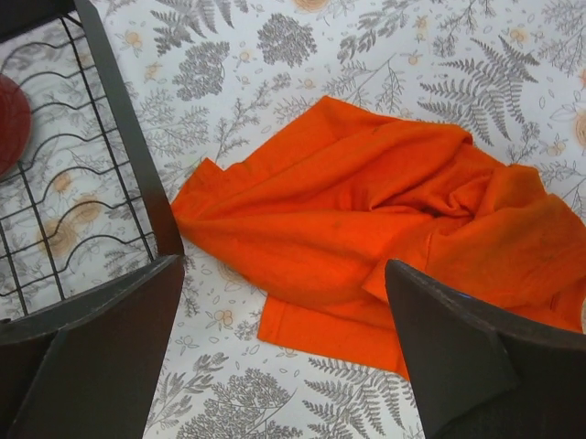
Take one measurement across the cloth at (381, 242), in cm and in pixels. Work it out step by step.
True size ≈ 21.9 cm
Opposite edges: (355, 361), (409, 120)
Apparent size = √((409 − 355)² + (361 − 120)²) = 247 px
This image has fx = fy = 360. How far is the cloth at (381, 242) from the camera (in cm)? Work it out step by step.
Distance from the camera = focal length × true size / apparent size = 360 × 21.9 / 247 = 31.9 cm
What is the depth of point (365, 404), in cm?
31.8
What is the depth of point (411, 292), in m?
0.12
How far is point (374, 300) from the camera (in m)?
0.31
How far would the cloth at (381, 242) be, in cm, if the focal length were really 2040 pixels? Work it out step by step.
Distance from the camera = focal length × true size / apparent size = 2040 × 21.9 / 247 = 180.9 cm
